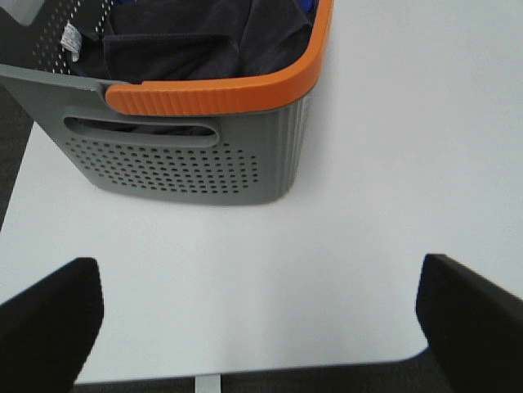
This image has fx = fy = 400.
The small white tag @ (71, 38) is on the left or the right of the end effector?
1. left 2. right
1. left
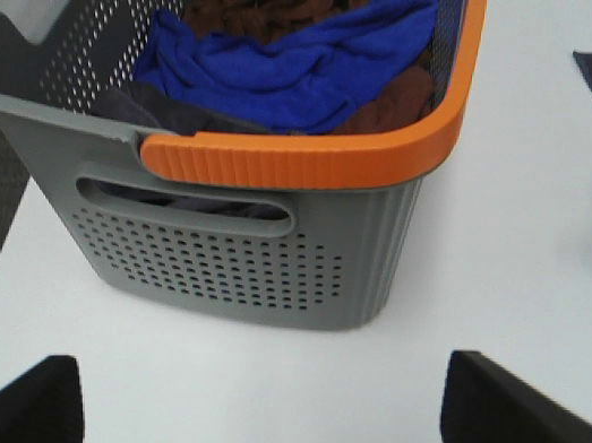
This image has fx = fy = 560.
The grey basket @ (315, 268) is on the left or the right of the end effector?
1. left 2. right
2. right
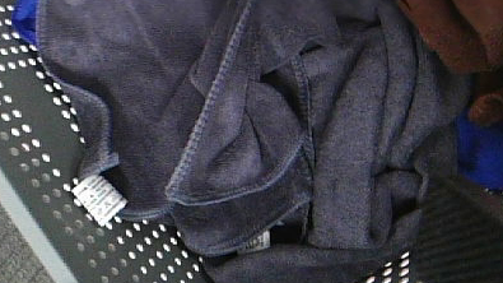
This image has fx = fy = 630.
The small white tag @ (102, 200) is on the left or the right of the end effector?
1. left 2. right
1. left
